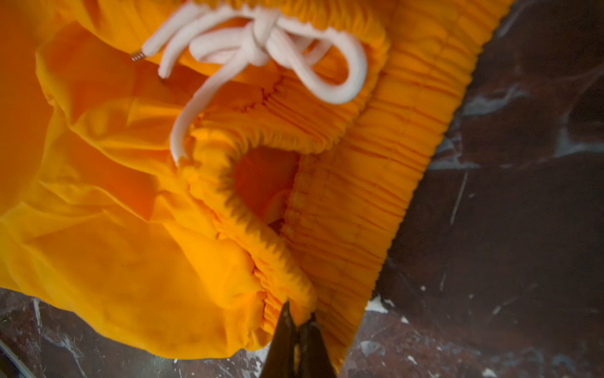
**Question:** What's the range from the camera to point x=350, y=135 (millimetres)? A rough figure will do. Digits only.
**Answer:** 82

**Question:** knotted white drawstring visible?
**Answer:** yes

